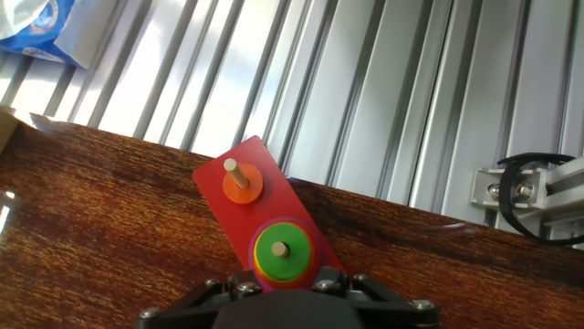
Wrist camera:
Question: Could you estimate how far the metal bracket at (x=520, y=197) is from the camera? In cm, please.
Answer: 28.8 cm.

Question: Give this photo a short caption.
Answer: Robot gripper over a colourful ring-stacking toy

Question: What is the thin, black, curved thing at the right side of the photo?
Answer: A cable

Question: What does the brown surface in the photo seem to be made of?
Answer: Dark wood or wood-look material

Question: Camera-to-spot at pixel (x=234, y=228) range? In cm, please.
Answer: 29.8 cm.

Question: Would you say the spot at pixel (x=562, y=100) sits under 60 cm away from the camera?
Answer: Yes.

